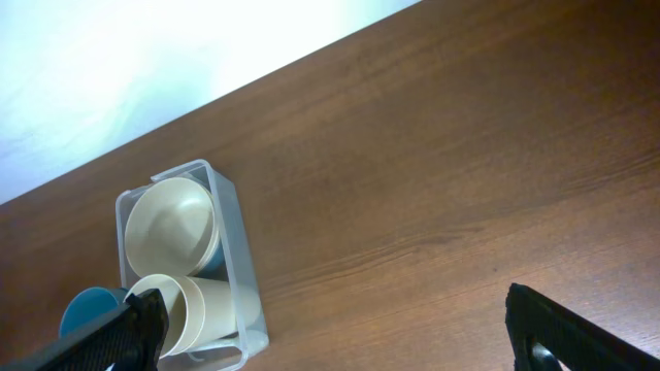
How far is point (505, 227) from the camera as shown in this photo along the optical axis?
1.559 feet

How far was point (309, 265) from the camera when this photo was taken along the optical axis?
54.0 centimetres

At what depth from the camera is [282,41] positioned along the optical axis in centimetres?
61.1

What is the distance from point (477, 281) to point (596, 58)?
38.6cm

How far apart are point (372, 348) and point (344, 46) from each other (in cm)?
52.4

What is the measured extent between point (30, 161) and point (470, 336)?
88.7 cm

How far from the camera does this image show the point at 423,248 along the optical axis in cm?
49.8

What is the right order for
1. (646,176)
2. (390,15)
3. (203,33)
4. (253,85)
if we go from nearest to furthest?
1. (646,176)
2. (203,33)
3. (390,15)
4. (253,85)

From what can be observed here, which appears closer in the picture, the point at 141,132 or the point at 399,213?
the point at 399,213

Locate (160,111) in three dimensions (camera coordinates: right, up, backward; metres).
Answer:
(-0.340, 0.148, -0.678)

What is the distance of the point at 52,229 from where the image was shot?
0.721 meters

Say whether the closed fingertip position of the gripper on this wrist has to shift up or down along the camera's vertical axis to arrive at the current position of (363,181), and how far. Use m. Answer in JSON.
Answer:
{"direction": "up", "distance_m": 0.039}

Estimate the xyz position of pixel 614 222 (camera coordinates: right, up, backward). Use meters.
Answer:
(0.382, -0.050, -0.440)

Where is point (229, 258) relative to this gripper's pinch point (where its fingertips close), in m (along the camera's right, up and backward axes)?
(-0.140, -0.071, -0.384)

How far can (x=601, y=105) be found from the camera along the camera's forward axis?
484 mm

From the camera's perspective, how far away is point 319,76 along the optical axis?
63.3 cm

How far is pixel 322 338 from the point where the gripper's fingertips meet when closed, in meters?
0.455

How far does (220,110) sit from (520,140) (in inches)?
21.44

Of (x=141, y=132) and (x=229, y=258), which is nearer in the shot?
(x=229, y=258)

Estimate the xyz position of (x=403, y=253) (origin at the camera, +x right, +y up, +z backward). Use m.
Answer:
(0.116, -0.104, -0.505)

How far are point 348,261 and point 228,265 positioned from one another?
180 mm

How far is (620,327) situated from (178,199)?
0.651 m

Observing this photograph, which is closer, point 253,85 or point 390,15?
point 390,15

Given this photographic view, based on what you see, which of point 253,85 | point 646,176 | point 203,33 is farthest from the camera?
point 253,85

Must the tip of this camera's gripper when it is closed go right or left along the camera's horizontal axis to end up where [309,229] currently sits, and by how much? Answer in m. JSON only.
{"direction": "left", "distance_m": 0.028}

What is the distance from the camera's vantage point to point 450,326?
1.513 ft

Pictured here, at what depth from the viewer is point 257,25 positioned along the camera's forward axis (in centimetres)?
56.5
